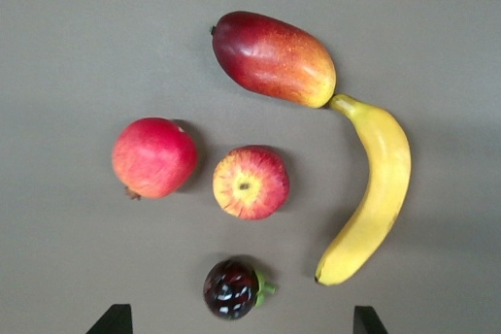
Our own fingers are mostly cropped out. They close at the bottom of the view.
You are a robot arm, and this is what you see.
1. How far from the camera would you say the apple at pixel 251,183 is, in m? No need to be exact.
0.34 m
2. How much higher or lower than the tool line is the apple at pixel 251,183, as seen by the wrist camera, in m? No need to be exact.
0.05 m up
